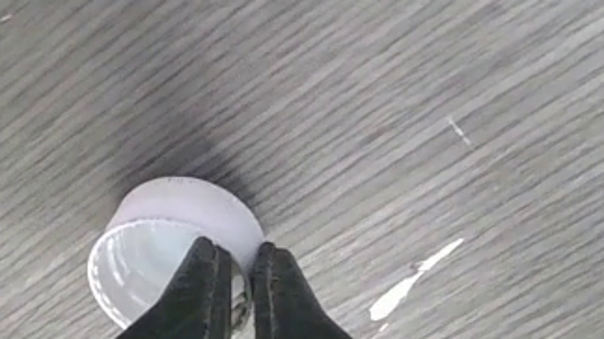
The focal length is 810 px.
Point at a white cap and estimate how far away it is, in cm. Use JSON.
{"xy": [176, 209], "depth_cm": 14.3}
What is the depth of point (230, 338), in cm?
9.7
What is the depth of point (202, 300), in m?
0.11
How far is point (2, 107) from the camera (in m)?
0.14
